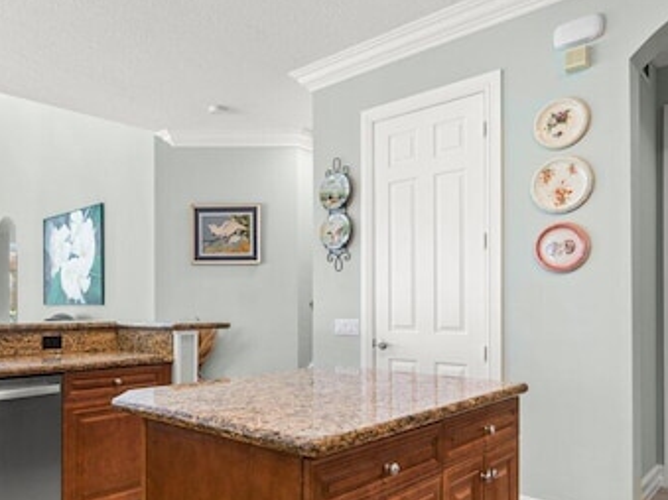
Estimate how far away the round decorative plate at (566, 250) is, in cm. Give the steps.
Edge pixels: (534, 247), (591, 247)
Physical span ≈ 28.1 cm
Span in pixels = 591 − 534 = 57 px
Focal length ≈ 560 px
Depth = focal length × physical span / span in pixels = 560 × 28.1 / 57 = 276.1 cm
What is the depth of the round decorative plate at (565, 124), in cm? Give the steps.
Edge pixels: (534, 124), (590, 124)
Physical span ≈ 28.0 cm
Span in pixels = 590 − 534 = 56 px
Depth = focal length × physical span / span in pixels = 560 × 28.0 / 56 = 280.0 cm
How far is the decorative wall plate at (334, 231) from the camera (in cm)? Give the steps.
Edge pixels: (336, 212), (336, 251)
Physical span ≈ 26.3 cm
Span in pixels = 251 − 212 = 39 px
Depth = focal length × physical span / span in pixels = 560 × 26.3 / 39 = 377.6 cm
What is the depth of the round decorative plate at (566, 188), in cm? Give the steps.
Edge pixels: (530, 184), (595, 184)
Physical span ≈ 31.8 cm
Span in pixels = 595 − 530 = 65 px
Depth = focal length × physical span / span in pixels = 560 × 31.8 / 65 = 274.0 cm
